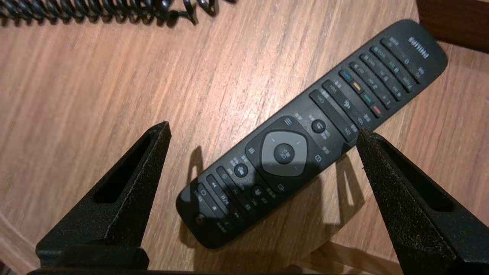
1. Looking at the picture, what's the actual width of the remote? Reply in plain English.
Side to side, the width of the remote is about 49 mm.
2. Camera-to-remote range? Reply in plain English.
Seen from the camera, the remote lies at a depth of 163 mm.
3. The remote: how long? Reply in plain English.
Measured end to end, the remote is approximately 204 mm.
